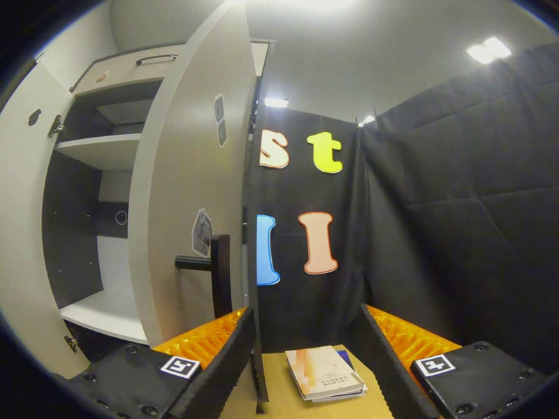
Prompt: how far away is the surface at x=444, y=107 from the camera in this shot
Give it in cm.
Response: About 64.0cm

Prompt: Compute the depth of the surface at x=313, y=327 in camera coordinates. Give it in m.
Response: About 0.862m

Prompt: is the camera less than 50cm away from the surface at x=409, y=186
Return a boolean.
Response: False

